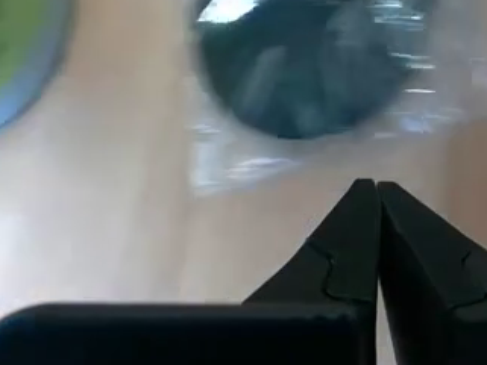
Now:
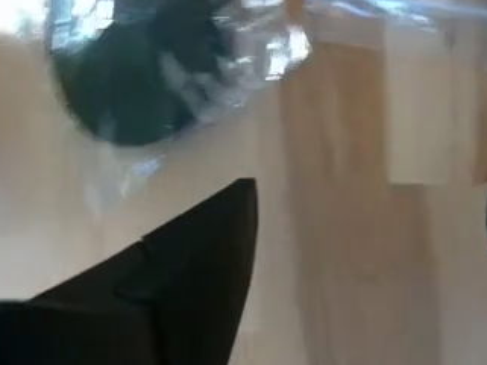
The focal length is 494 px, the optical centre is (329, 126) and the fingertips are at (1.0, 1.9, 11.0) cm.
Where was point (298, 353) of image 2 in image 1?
out of view
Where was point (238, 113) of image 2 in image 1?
[403, 138]
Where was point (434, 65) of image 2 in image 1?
out of view
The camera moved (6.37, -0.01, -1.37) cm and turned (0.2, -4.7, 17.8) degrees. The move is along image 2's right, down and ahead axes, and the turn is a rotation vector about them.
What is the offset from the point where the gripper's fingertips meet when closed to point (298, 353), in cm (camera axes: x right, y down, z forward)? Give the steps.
In image 1: out of view, so can't triangulate
Estimated depth ≈ 15.1 cm
Right of the camera = (x − centre x) × depth / focal length = (298 − 329) × 15.1 / 494 = -0.9 cm
Down from the camera = (y − centre y) × depth / focal length = (353 − 126) × 15.1 / 494 = 6.9 cm
From the fingertips = (right, down, depth) − fingertips = (-0.9, 6.9, 15.1) − (1.0, 1.9, 11.0) = (-1.9, 5.0, 4.1) cm
Between the fingers? no
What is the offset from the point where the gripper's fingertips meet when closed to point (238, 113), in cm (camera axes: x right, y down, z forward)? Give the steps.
In image 1: (403, 138)
Lens distortion: small
Corrected for the turn = (403, 138) rotated by (-0.2, 4.7, -17.8) degrees = (445, 110)
Parallax in x = 445 − 238 = 207 px
Pixels from centre = 445 − 329 = 116 px
Depth = (focal length × move right − pixels from centre × move ahead) / parallax = (494 × 6.37 − 116 × (-1.37)) / 207 = (3146.78 − (-158.92)) / 207 = 3305.7 / 207 = 16.0 cm
Right of the camera = (x − centre x) × depth / focal length = (238 − 329) × 16.0 / 494 = -2.9 cm
Down from the camera = (y − centre y) × depth / focal length = (113 − 126) × 16.0 / 494 = -0.4 cm
From the fingertips = (right, down, depth) − fingertips = (-2.9, -0.4, 16.0) − (1.0, 1.9, 11.0) = (-3.9, -2.3, 5.0) cm
Between the fingers? no
